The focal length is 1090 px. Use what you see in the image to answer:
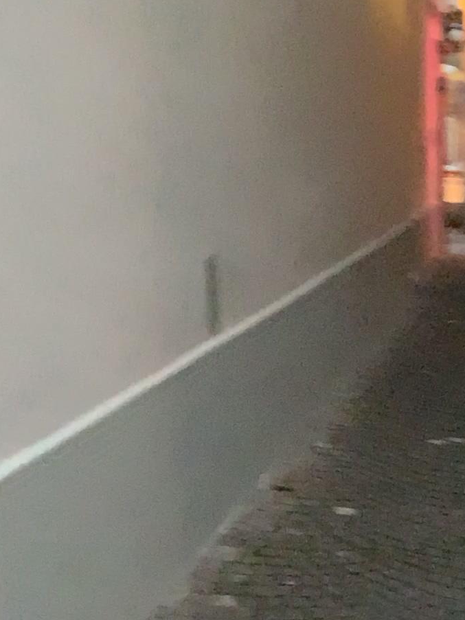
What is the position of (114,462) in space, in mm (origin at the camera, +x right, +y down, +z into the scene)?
(-325, 421, 3008)

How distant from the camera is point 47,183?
104 inches

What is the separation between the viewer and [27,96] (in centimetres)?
254

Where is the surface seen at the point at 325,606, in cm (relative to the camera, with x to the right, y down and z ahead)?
(27, 87, 324)

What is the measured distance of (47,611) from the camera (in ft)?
8.39

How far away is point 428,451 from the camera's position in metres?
4.88

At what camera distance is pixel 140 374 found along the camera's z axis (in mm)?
3286

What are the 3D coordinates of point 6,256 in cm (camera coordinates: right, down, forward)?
(-51, -12, 243)

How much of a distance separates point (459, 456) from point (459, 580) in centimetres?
138

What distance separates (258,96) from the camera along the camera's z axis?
190 inches

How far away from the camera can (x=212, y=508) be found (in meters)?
3.93

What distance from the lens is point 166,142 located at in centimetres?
359

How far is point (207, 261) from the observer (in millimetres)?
4075
